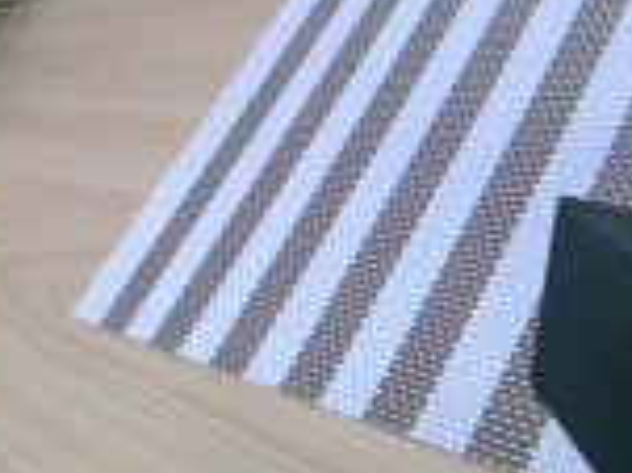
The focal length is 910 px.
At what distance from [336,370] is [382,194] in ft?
0.16

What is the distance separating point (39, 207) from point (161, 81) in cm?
6.1

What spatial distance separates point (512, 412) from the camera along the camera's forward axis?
172mm

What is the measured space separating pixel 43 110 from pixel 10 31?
0.10 meters

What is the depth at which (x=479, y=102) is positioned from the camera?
0.23 metres

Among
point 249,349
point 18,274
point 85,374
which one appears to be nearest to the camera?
point 249,349

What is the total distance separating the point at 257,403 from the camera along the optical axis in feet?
0.66

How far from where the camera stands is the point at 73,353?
24.2 centimetres

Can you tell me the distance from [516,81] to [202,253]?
3.50 inches

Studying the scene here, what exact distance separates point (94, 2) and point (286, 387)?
249 millimetres

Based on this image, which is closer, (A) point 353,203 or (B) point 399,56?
(A) point 353,203

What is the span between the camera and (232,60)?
0.30 metres

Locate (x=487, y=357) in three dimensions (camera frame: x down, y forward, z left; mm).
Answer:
(23, 181, -31)

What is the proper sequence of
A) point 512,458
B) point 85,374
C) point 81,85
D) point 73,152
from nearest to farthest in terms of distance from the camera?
point 512,458, point 85,374, point 73,152, point 81,85

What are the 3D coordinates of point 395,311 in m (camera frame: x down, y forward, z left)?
(0.016, 0.198, -0.016)

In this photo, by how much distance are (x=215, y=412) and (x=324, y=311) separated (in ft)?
0.11

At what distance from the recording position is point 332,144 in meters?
0.24

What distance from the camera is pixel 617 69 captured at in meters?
0.21

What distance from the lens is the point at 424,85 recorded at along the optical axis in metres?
0.24

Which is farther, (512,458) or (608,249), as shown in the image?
(512,458)

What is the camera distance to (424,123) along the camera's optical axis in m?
0.23

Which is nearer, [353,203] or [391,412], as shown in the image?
[391,412]

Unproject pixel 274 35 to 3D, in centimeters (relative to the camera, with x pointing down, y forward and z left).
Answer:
(-6.5, 29.3, 1.4)
